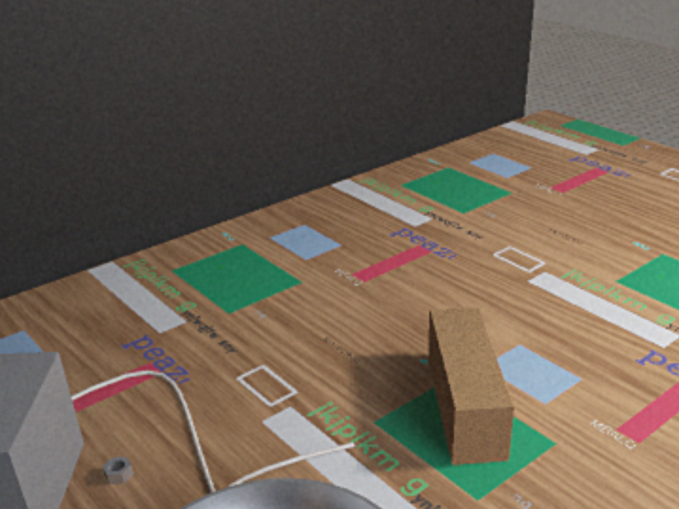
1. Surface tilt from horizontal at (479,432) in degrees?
90 deg
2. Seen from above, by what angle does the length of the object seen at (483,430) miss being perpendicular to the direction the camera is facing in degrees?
88 deg
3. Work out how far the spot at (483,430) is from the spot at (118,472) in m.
0.285 metres
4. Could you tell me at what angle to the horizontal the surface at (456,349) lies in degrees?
0 deg
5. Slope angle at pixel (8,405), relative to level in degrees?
0 deg
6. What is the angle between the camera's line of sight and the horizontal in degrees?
29 deg
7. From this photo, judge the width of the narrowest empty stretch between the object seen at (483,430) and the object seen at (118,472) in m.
0.252 metres
